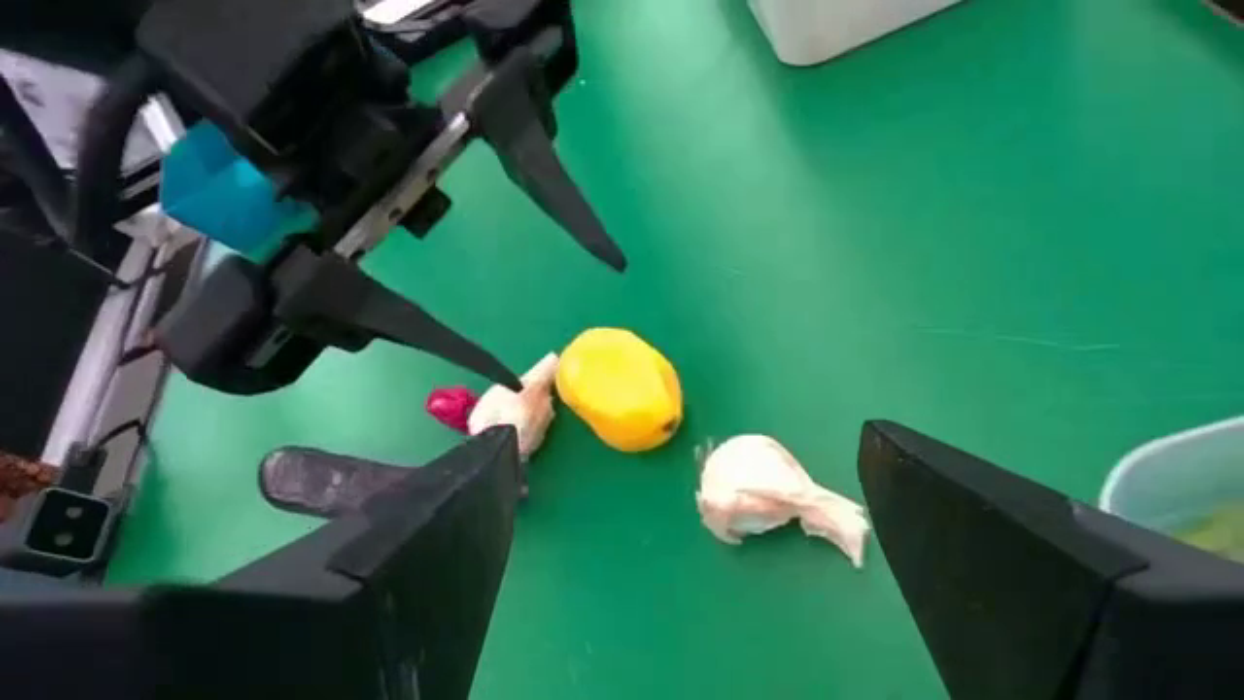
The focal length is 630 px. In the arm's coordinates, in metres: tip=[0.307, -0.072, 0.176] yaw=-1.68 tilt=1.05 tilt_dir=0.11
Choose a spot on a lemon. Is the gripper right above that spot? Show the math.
Lemon: pixel (619, 387)
Where the gripper would land: (814, 653)
Offset right in the image ≈ -0.061 m
Offset up in the image ≈ 0.106 m
Image right, in the arm's axes = (cos(yaw), sin(yaw)) = (cos(-1.68), sin(-1.68)) = (-0.109, -0.994)
Image up, in the arm's axes = (-sin(yaw), cos(yaw)) = (0.994, -0.109)
Move = offset right * image right + offset up * image up = -0.061 * (-0.109, -0.994) + 0.106 * (0.994, -0.109) = (0.112, 0.049) m
New position = tip + move = (0.307, -0.072) + (0.112, 0.049) = (0.419, -0.023) m
Length of the move = sqrt(0.112^2 + 0.049^2) = 0.122 m
Lined up (within 0.02 m)? 0.122 >= 0.02, so no
